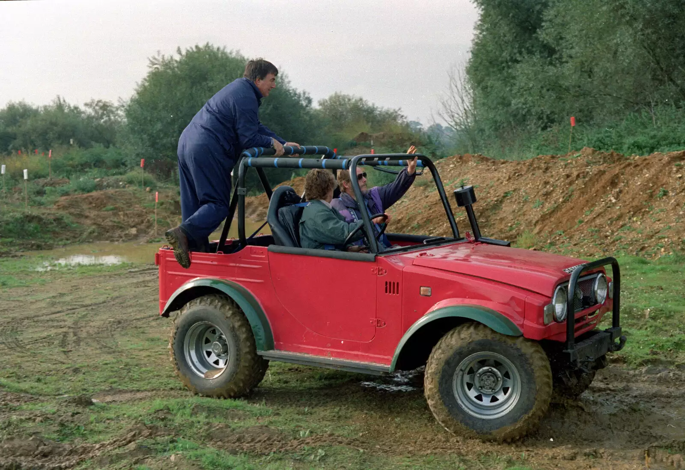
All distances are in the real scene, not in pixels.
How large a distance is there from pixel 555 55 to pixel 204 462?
25522 mm

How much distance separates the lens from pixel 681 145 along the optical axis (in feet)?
59.6

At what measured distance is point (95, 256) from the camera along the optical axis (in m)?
17.7

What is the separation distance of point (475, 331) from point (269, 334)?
65.7 inches

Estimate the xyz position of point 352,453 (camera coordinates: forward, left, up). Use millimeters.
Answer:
(4711, -68, -1421)

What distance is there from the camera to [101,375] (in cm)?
676

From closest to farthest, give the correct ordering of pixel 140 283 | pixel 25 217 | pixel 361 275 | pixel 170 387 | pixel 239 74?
1. pixel 361 275
2. pixel 170 387
3. pixel 140 283
4. pixel 25 217
5. pixel 239 74

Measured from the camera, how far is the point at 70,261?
54.0 ft

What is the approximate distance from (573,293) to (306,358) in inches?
79.7

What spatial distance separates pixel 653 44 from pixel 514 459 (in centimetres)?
1987

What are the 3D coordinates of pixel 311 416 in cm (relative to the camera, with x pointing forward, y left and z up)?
(552, 23, -138)

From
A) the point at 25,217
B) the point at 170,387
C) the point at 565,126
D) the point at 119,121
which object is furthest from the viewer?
the point at 119,121

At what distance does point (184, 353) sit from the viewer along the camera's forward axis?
6035mm

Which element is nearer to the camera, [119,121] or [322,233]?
[322,233]

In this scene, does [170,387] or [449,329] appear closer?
[449,329]

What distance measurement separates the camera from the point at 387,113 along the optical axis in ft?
189

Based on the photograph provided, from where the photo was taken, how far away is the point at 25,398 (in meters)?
5.91

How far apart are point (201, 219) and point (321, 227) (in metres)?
1.09

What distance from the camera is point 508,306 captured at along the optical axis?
474 centimetres

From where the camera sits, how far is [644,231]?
514 inches

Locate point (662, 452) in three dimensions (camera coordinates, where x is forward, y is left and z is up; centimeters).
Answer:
(469, -208, -141)

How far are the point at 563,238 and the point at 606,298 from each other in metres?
8.89
